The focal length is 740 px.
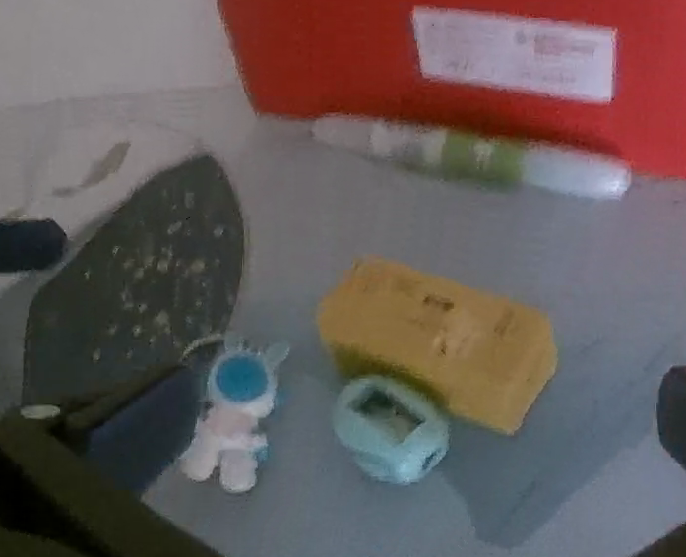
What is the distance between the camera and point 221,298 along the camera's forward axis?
0.28 meters

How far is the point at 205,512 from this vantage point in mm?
226

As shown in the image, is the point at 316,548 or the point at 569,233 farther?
the point at 569,233

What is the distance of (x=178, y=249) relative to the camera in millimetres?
306

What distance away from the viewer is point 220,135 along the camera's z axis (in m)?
0.35

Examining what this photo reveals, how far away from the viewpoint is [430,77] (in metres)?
0.28

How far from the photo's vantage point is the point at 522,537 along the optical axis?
7.92 inches

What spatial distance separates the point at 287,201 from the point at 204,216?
3.8 centimetres

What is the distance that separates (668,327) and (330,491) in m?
0.13

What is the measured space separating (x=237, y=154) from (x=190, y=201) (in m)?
0.03

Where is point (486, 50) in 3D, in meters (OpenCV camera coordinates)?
(0.053, -0.085, 0.262)

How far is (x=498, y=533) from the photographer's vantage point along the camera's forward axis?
0.668ft

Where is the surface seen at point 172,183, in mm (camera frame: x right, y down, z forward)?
(-80, -43, 334)

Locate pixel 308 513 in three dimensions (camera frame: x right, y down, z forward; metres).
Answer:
(-0.012, 0.073, 0.220)

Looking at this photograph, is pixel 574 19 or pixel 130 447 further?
pixel 574 19

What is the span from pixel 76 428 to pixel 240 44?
9.88 inches

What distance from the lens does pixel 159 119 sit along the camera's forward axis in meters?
0.37

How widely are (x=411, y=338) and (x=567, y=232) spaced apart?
0.09 metres

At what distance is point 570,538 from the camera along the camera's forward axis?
0.20 m

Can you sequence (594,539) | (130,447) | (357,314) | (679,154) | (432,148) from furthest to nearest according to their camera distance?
1. (432,148)
2. (679,154)
3. (357,314)
4. (594,539)
5. (130,447)

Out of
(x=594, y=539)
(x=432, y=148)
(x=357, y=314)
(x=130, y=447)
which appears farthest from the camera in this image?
(x=432, y=148)

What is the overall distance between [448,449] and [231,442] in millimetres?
68

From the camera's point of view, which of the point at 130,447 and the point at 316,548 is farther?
the point at 316,548
